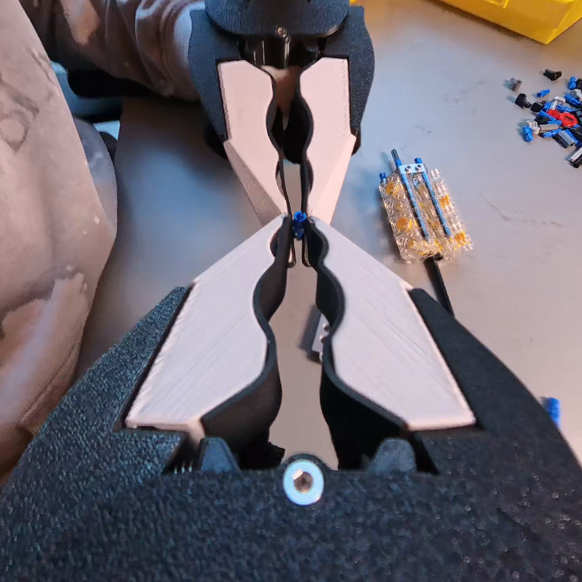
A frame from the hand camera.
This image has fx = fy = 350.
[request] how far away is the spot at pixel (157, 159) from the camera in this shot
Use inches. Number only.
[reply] 11.8
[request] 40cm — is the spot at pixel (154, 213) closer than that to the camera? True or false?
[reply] true
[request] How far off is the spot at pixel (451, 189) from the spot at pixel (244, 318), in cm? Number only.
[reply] 25.4
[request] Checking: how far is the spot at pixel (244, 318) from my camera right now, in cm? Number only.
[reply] 8.8
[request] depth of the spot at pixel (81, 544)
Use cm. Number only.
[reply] 5.0
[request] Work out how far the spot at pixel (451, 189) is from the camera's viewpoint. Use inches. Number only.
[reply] 10.9
